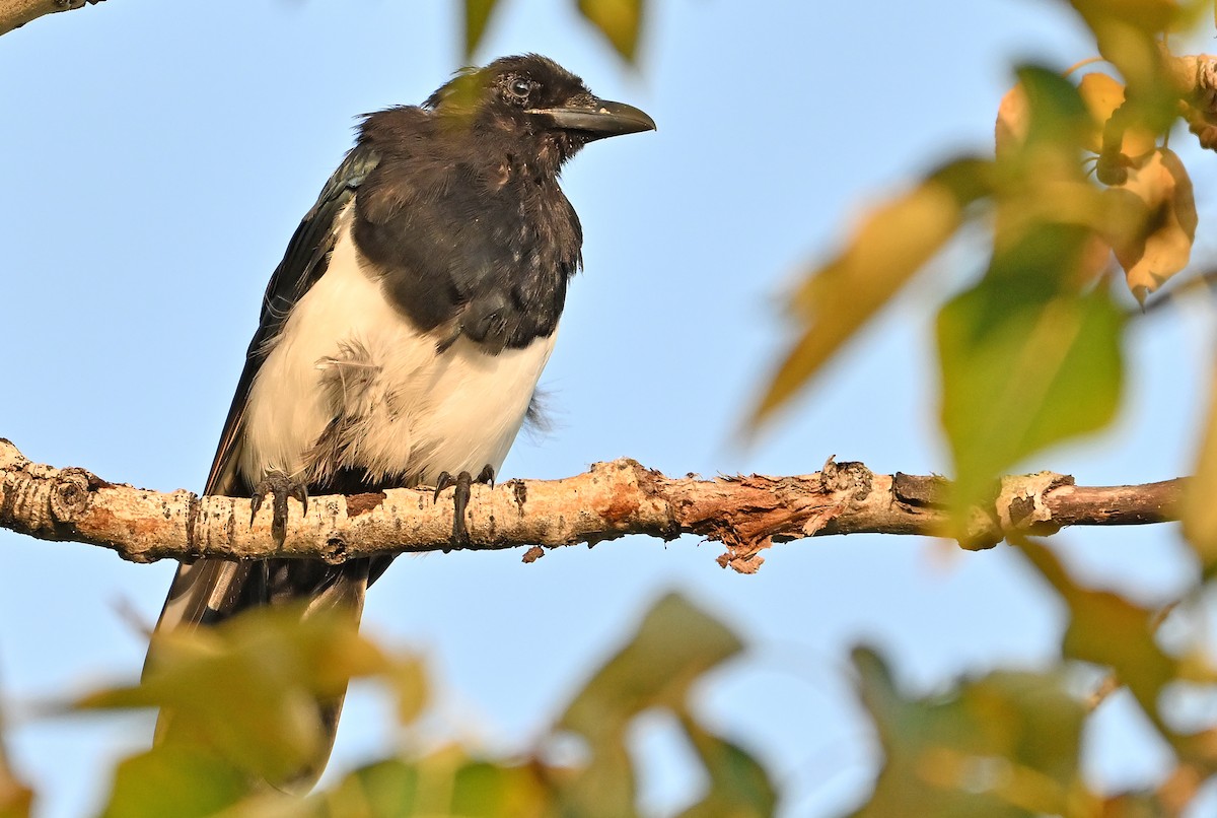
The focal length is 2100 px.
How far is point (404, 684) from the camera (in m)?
0.520
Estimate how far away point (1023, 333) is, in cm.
49.4
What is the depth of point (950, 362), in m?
0.492
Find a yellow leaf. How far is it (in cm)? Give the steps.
Location: (872, 269)
Edges: (754, 420), (973, 159)
Size in the image = sqrt((973 - 754)^2 + (420 - 159)^2) = 341 px
Real size: about 8.0 cm
Depth = focal length * real size / size in the image = 2100 * 8.0 / 341 = 49.3 cm
